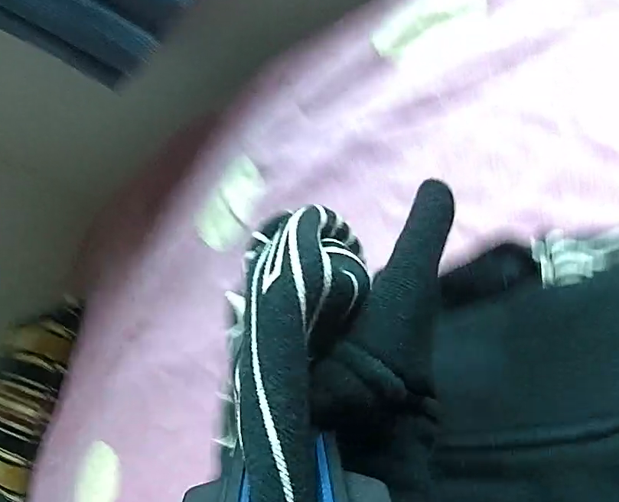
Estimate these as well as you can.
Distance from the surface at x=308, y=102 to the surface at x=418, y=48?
10.9 cm

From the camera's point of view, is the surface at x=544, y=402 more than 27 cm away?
no

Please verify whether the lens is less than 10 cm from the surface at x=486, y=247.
no

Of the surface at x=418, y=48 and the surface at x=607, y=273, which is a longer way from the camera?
the surface at x=418, y=48

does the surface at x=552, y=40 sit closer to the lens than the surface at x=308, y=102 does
yes

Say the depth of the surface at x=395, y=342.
12.3 cm

